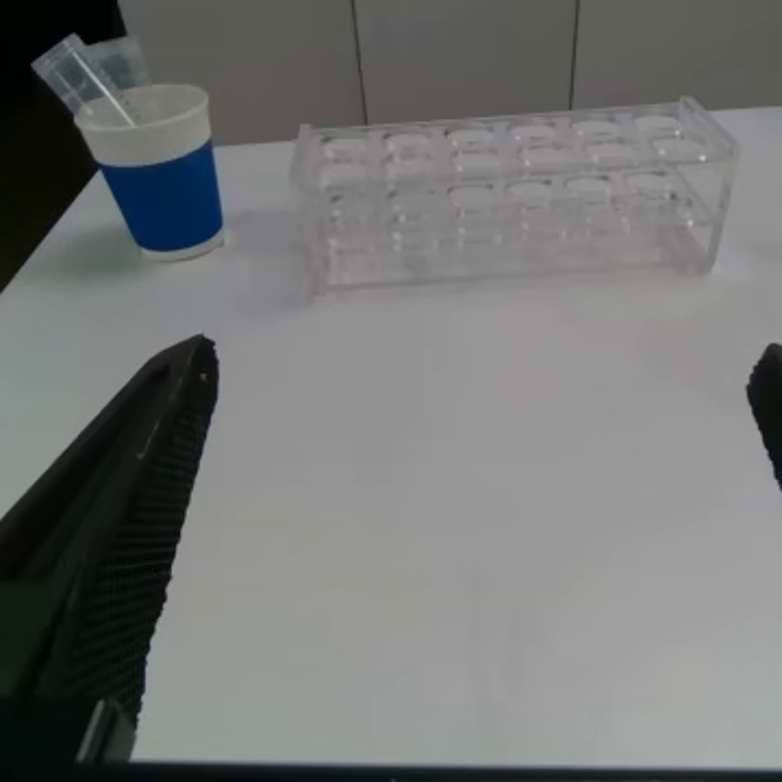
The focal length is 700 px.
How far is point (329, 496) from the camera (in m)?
0.298
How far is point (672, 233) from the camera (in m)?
0.406
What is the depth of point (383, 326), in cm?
38.9
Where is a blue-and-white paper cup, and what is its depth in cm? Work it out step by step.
Position in the image: (153, 155)
Edge pixels: (139, 86), (160, 257)
Size in the image = sqrt((160 - 139)**2 + (257 - 86)**2) = 172 px
Real size ~ 10.6 cm
Distance from the camera = focal length * real size / size in the image = 700 * 10.6 / 172 = 43.1 cm
